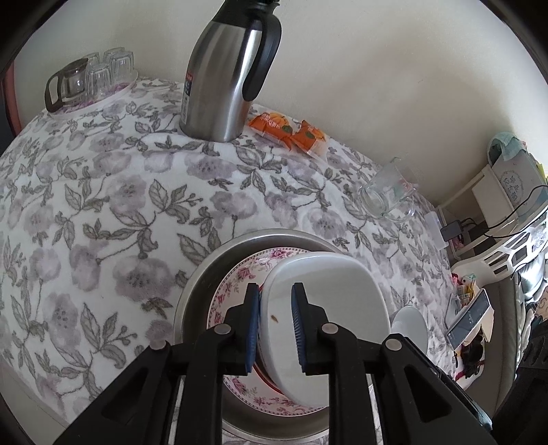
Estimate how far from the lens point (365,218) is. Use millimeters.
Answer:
377
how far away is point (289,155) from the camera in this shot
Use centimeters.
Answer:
38.3
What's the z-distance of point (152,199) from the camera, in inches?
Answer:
9.8
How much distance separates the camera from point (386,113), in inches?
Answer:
16.8
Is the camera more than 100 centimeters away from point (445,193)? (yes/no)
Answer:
No
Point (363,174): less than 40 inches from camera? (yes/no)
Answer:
Yes
